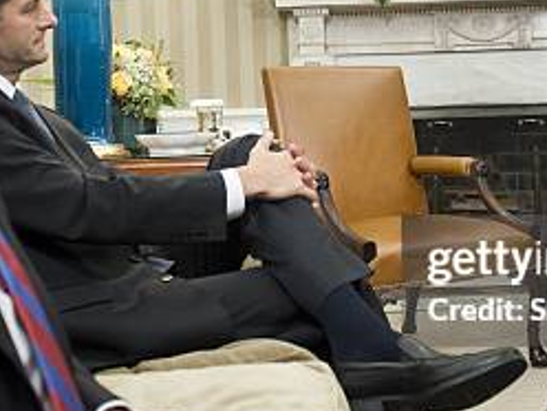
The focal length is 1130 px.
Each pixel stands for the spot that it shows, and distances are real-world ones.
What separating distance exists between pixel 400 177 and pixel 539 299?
0.74 metres

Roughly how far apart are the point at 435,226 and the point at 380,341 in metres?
1.89

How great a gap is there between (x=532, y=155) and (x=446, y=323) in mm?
1565

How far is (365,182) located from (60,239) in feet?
7.82

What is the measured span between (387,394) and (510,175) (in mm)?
4424

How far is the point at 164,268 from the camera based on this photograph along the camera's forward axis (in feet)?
8.87

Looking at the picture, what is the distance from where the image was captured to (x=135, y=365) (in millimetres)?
2375

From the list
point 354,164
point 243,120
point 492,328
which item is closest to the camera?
point 354,164

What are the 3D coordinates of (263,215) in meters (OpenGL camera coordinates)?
(-0.02, -0.02, -2.66)

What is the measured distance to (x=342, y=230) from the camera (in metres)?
3.62

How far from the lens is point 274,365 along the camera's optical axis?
2.20 m

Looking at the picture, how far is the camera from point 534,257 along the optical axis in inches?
173

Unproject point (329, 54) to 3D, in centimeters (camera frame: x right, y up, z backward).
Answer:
(32, 87, -644)

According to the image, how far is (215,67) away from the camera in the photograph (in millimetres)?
6567

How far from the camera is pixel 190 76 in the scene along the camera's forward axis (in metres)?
6.55

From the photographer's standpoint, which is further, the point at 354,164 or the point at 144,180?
the point at 354,164

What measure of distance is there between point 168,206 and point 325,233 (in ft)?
1.26

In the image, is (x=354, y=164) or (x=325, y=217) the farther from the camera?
(x=354, y=164)

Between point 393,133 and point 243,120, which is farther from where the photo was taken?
point 243,120

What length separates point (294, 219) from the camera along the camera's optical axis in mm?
2644

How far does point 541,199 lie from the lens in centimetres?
655

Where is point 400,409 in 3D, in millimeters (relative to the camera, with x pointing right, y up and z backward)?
(255, -408, -2307)

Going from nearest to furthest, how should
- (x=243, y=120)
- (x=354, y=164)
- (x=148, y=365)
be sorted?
(x=148, y=365), (x=354, y=164), (x=243, y=120)
